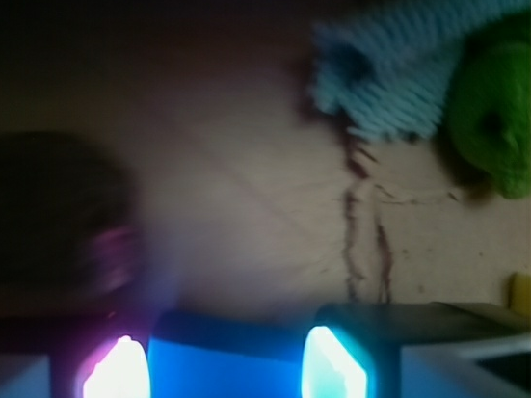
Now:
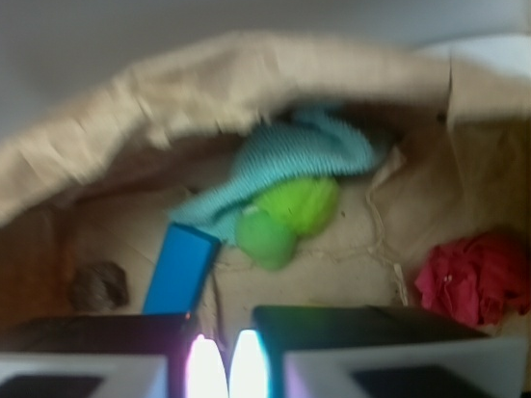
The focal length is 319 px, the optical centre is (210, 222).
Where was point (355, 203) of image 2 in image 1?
out of view
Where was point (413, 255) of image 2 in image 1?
out of view
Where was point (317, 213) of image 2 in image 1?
out of view
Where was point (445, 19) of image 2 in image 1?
out of view
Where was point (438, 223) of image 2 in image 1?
out of view
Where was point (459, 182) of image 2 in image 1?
out of view
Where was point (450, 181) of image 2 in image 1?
out of view
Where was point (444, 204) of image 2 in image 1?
out of view
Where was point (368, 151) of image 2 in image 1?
out of view
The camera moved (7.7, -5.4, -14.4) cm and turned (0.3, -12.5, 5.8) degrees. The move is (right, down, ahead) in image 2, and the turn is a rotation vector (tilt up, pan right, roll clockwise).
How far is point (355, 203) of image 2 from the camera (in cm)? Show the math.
In image 1: out of view, so can't triangulate
Estimated depth ≈ 21.9 cm
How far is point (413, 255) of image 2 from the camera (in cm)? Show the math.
In image 1: out of view, so can't triangulate
Estimated depth ≈ 20.7 cm
